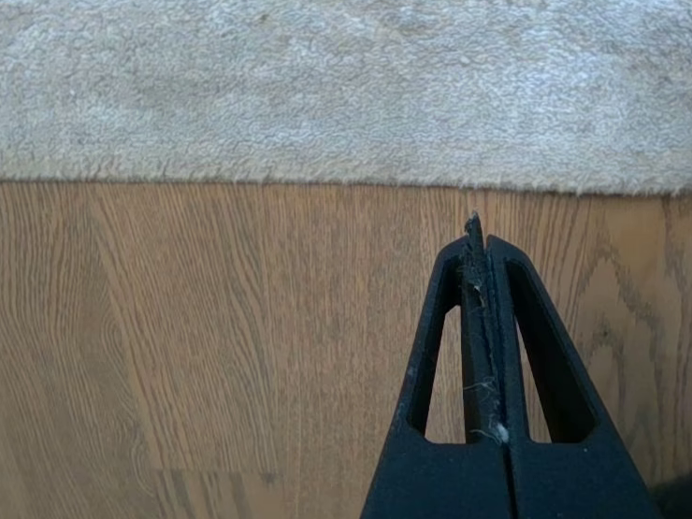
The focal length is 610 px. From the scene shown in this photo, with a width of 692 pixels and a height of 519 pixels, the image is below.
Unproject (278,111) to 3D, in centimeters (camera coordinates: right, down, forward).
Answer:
(-4.6, -10.3, 44.2)

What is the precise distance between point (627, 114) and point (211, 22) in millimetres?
285

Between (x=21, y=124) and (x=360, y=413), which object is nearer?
(x=21, y=124)

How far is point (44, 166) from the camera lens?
489 mm

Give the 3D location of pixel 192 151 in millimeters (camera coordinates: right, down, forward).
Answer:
(-110, -77, 464)

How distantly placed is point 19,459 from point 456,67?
54.7 cm

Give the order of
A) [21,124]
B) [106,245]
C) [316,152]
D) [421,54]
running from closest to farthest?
1. [421,54]
2. [316,152]
3. [21,124]
4. [106,245]

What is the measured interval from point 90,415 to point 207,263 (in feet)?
0.670

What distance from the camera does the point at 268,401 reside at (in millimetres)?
549

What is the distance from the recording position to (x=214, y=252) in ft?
1.644

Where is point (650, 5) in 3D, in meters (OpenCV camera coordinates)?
(0.192, -0.162, 0.367)

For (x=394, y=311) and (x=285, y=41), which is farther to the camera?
(x=394, y=311)

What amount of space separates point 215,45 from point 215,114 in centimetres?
4.6

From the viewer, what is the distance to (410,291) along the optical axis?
488mm

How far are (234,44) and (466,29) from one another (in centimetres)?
15.7

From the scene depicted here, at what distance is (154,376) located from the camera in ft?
1.830

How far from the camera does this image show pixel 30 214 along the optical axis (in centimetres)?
51.7

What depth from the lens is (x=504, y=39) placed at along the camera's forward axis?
0.396 m

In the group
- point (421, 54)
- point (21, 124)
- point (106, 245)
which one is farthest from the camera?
point (106, 245)

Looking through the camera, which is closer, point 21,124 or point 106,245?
point 21,124

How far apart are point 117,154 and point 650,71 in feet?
1.244

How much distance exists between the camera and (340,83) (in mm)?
428

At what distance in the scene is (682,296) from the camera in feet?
1.486
